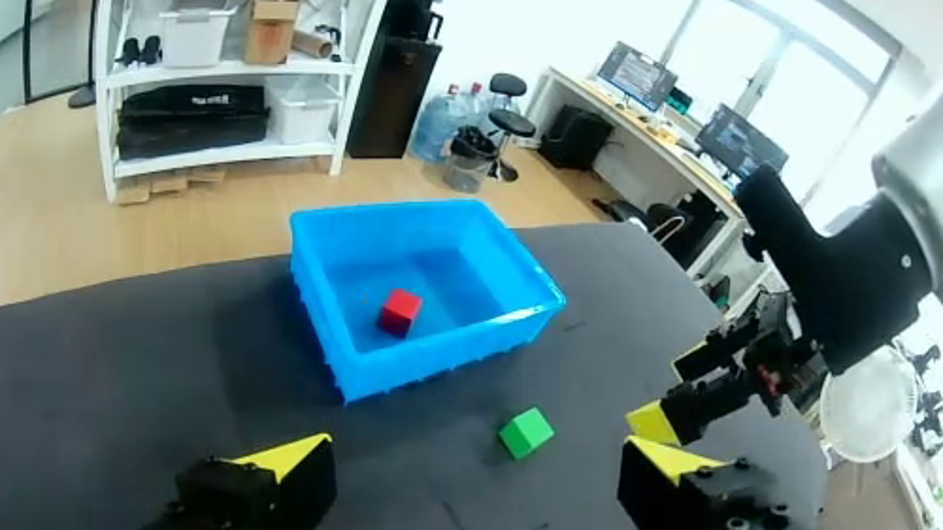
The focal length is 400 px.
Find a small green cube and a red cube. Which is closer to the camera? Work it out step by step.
Small green cube: pixel (527, 430), depth ≈ 31.4 cm
Red cube: pixel (402, 308), depth ≈ 35.0 cm
Comparison: 31.4 < 35.0
Closer: small green cube
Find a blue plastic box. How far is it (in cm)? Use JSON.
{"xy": [447, 251], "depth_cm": 47.9}
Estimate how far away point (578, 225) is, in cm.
68.1
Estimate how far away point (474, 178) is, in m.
2.070
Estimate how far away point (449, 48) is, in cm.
194.2
